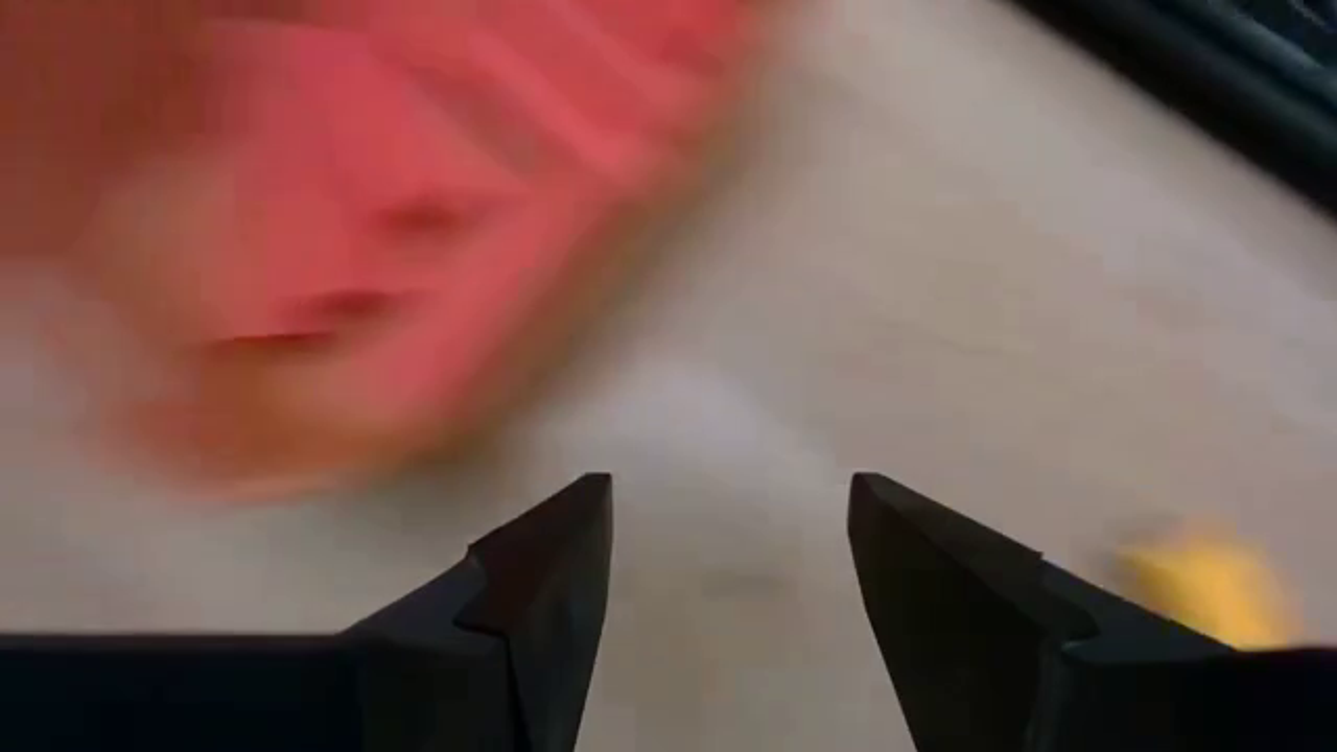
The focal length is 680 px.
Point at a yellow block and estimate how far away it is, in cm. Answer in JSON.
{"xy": [1191, 585], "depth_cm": 18.3}
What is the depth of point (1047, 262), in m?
0.205
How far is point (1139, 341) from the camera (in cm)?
20.0
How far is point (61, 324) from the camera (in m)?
0.194
